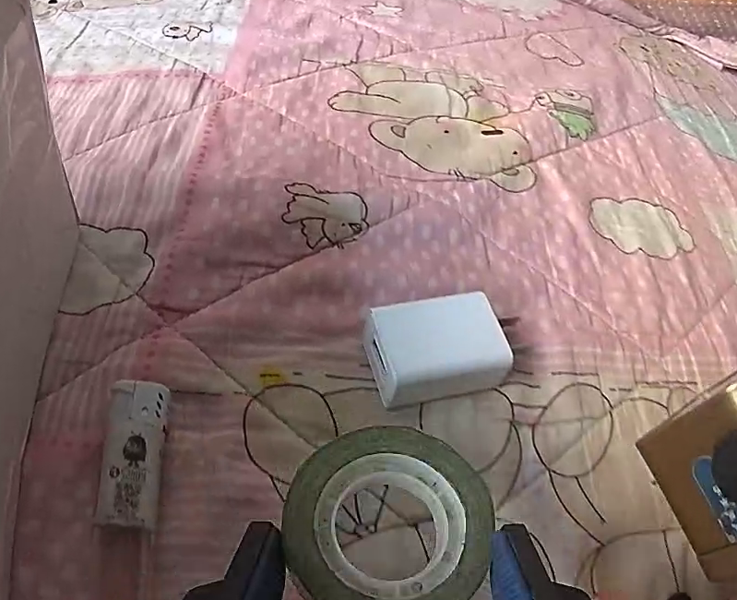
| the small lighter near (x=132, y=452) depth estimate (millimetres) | 154 |
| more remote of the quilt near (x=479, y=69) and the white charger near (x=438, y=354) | quilt |
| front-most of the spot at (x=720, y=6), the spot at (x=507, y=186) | spot at (x=507, y=186) |
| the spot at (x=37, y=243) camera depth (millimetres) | 164 |
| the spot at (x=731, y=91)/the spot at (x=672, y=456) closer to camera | spot at (x=672, y=456) |
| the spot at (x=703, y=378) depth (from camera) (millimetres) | 216 |
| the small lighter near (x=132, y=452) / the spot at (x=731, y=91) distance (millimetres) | 573 |
